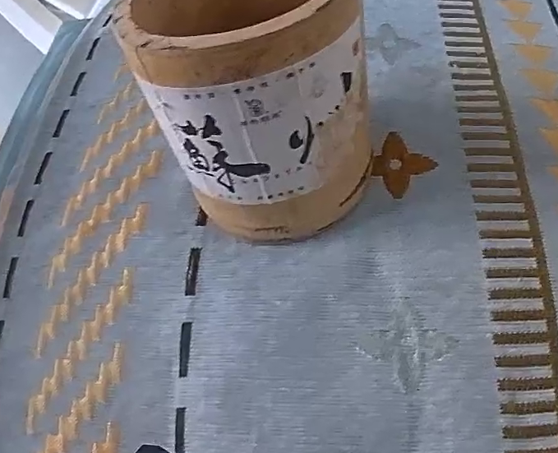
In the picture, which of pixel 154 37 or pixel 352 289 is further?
pixel 352 289

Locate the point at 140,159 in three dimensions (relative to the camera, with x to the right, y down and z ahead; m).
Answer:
(-0.092, -0.045, 0.328)

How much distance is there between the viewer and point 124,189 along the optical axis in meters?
0.316

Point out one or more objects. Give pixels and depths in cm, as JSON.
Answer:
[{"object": "bamboo utensil holder", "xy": [245, 90], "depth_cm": 18.5}]

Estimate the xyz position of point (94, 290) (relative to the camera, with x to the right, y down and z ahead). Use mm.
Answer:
(-107, 33, 281)

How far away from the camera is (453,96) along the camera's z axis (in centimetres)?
30.9

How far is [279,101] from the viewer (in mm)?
192

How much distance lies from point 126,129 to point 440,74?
8.49 inches

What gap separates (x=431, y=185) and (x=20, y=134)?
0.316 metres

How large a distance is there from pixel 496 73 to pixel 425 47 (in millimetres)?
54

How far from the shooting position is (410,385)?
0.724 feet

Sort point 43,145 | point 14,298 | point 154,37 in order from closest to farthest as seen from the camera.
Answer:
point 154,37 < point 14,298 < point 43,145

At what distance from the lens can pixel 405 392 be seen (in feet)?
0.720

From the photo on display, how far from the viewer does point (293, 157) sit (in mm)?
216

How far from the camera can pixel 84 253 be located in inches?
11.69

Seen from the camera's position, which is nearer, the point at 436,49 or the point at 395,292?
the point at 395,292

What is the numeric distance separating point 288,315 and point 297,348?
0.060 feet

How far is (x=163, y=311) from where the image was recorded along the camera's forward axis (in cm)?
26.5
